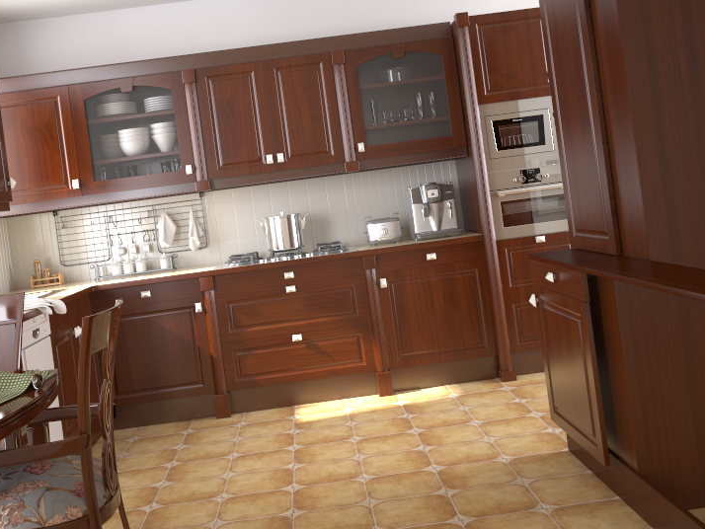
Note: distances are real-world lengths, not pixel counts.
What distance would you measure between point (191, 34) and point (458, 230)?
2.04m

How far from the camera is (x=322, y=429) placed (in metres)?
4.34

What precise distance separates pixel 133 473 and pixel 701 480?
2395mm

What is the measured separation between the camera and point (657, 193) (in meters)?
2.78

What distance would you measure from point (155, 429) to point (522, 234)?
7.48ft

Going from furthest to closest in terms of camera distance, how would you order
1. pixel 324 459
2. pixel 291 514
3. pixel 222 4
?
pixel 222 4 → pixel 324 459 → pixel 291 514

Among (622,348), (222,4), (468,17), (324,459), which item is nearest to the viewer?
(622,348)

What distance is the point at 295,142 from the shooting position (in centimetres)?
490

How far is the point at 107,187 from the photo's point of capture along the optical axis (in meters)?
4.85

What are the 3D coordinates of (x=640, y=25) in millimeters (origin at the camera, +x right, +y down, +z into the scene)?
(907, -755, 2739)

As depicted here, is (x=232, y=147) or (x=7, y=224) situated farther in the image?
(x=7, y=224)

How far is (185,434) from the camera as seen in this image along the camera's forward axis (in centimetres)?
457

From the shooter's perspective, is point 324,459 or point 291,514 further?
point 324,459

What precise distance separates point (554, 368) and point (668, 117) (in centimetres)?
109

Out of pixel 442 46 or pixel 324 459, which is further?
pixel 442 46

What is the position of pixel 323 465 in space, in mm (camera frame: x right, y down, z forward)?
(-126, 848, 3773)

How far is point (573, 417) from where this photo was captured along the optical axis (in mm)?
3243

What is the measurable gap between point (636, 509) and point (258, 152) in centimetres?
285

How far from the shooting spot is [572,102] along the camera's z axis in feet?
10.6

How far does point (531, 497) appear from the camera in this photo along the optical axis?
10.2 feet

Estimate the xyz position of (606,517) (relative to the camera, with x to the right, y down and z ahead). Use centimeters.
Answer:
(81, 80, 288)

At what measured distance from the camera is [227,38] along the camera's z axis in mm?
5288

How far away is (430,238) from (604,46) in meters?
2.22
